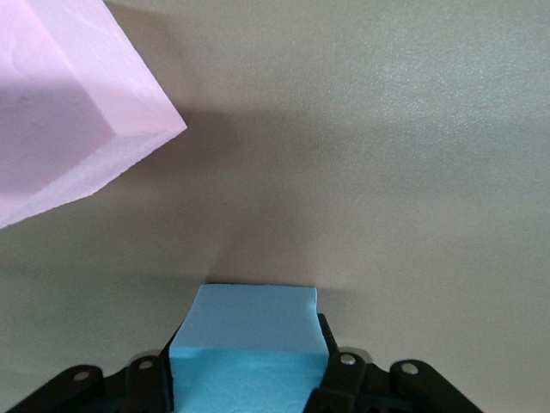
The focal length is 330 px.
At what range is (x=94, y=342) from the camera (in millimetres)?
187

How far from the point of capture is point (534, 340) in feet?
0.549

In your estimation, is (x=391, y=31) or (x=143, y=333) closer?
(x=391, y=31)

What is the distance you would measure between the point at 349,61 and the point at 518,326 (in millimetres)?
154

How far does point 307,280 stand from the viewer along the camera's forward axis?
16.7 cm

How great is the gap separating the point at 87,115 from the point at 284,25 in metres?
0.088

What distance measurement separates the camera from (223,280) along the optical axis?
6.72 inches

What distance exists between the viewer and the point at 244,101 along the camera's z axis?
0.146 metres

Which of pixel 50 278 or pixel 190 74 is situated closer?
pixel 190 74

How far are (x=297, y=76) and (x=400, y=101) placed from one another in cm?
4.5

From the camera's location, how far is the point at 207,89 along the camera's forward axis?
146mm

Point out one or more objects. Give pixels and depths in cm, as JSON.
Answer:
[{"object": "blue block", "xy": [245, 344], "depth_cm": 11.8}]

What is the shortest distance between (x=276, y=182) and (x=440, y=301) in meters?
0.101

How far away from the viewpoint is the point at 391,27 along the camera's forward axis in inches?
5.31

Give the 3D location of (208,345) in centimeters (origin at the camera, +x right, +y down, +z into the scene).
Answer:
(-2.4, 4.9, 11.7)

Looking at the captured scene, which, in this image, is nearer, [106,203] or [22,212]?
[22,212]

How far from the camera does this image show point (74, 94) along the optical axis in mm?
91

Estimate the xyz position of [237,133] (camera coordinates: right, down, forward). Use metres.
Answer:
(-0.018, -0.033, 0.150)
